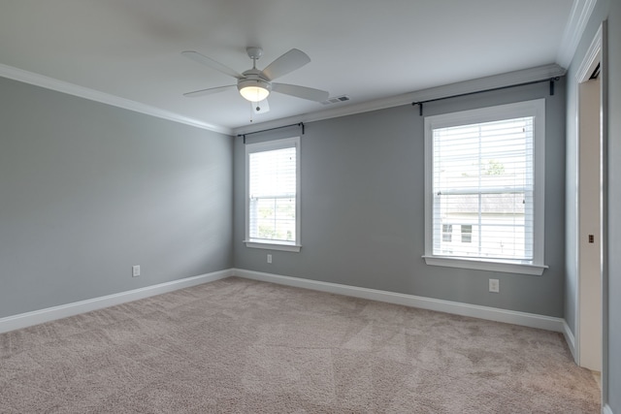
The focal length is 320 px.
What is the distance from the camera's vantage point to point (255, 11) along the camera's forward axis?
216 centimetres

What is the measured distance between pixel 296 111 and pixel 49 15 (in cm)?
276

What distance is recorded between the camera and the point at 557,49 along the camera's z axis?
268cm

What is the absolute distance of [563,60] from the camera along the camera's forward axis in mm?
2773

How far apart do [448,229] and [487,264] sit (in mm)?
515

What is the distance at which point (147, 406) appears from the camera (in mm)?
1886

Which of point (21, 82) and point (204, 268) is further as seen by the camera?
point (204, 268)

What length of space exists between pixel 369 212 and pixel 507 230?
1511 mm

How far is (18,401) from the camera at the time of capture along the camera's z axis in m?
1.93

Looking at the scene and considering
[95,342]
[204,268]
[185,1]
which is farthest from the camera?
[204,268]

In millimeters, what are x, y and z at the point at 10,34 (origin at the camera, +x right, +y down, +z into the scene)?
(-2299, -1322, 2432)

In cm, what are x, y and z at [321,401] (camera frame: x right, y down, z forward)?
(7, 118, 193)

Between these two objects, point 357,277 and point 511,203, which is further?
point 357,277

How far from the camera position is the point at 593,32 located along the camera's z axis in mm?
1986

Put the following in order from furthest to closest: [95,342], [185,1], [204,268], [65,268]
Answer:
[204,268]
[65,268]
[95,342]
[185,1]

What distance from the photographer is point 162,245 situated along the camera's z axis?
4.40 metres

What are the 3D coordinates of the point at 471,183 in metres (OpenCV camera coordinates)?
(1.71, -0.25, 3.38)

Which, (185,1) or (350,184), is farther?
(350,184)

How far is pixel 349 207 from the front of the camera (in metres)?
4.21

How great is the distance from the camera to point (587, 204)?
7.63 feet

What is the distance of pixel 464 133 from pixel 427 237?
1200mm

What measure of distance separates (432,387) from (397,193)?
7.30ft

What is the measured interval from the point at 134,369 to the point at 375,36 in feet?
10.2
